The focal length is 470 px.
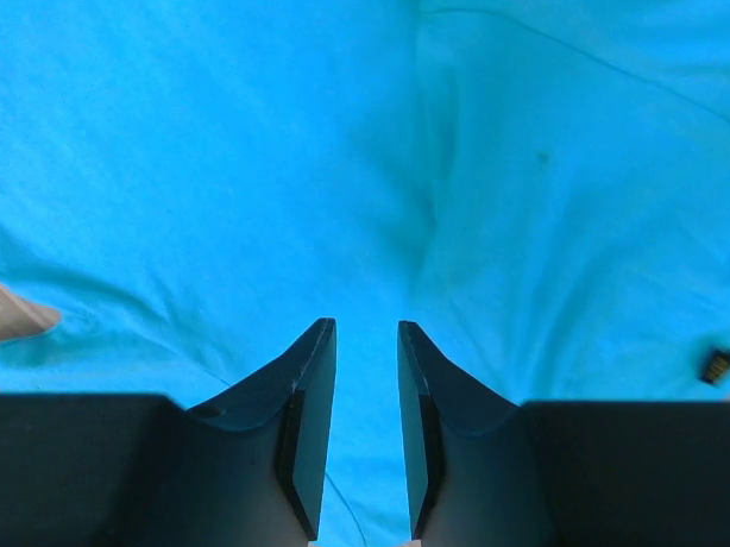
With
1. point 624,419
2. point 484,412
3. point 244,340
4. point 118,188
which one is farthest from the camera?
point 244,340

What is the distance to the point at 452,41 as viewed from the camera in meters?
0.17

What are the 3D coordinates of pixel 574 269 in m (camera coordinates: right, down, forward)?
(0.090, -0.002, 0.197)

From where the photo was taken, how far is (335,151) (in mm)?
185

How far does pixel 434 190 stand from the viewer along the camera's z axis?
18.9cm

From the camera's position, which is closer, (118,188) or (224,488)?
(224,488)

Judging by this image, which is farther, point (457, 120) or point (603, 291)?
point (603, 291)

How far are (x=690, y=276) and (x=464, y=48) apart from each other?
137 millimetres

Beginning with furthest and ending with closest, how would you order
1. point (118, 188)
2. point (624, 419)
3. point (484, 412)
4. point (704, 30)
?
point (118, 188), point (704, 30), point (484, 412), point (624, 419)

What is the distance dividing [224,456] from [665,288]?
0.21 metres

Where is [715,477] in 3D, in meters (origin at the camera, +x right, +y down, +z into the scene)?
(0.024, 0.014, 0.031)

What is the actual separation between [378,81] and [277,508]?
0.15 metres

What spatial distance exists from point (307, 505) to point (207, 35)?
162mm

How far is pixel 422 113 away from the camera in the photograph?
0.18 m

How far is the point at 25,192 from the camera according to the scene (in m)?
0.20

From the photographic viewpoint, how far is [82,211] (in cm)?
19.6

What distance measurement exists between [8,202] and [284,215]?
0.383 ft

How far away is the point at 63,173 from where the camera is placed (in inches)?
7.52

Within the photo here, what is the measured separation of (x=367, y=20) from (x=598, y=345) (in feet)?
0.56

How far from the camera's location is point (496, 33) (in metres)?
0.16

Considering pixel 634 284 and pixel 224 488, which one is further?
pixel 634 284

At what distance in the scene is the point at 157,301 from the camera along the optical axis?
21.0 cm

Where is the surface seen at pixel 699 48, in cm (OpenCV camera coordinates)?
(12.0, -8.1, 16.3)
